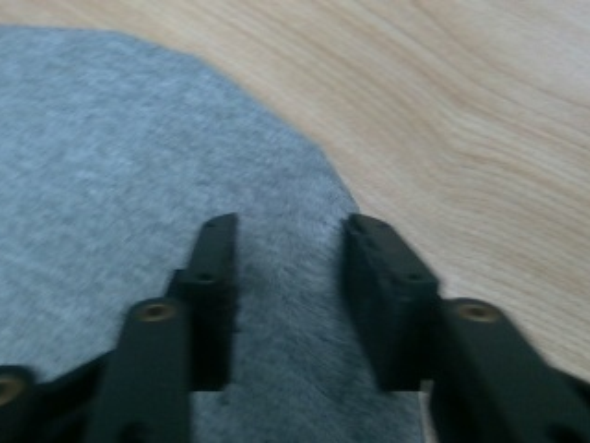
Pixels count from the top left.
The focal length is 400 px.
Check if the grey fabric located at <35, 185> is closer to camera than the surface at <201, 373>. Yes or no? no
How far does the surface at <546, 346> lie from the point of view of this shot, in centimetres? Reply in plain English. Relative to the camera, the surface at <546, 346> sits at a depth of 11.6 centimetres.
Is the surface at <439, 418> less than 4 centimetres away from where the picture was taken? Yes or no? no
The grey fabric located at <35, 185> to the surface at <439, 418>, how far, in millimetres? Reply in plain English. The grey fabric located at <35, 185> and the surface at <439, 418> are 113 millimetres apart.
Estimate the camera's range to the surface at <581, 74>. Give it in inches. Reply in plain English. The surface at <581, 74> lies at roughly 5.3 inches from the camera.
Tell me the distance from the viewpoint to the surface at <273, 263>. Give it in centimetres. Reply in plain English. From the viewpoint of this photo, the surface at <273, 263> is 9.0 centimetres away.
